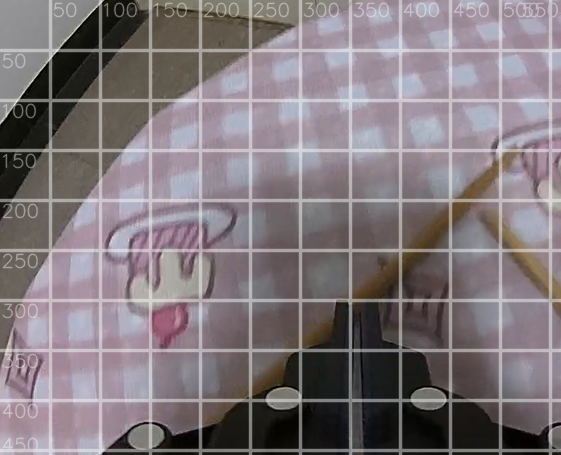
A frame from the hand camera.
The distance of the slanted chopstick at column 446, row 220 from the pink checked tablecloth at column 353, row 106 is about 6.1 centimetres.
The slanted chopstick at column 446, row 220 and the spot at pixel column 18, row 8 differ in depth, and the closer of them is the slanted chopstick at column 446, row 220.
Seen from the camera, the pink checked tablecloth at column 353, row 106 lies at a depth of 17.1 centimetres.
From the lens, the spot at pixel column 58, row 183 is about 118.2 centimetres away.
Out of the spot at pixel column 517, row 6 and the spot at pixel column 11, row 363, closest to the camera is the spot at pixel column 11, row 363.
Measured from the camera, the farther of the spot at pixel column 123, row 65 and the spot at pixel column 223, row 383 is the spot at pixel column 123, row 65.
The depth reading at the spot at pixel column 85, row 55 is 137.6 centimetres.
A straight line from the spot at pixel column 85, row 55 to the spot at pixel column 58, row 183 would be 51.0 centimetres long.
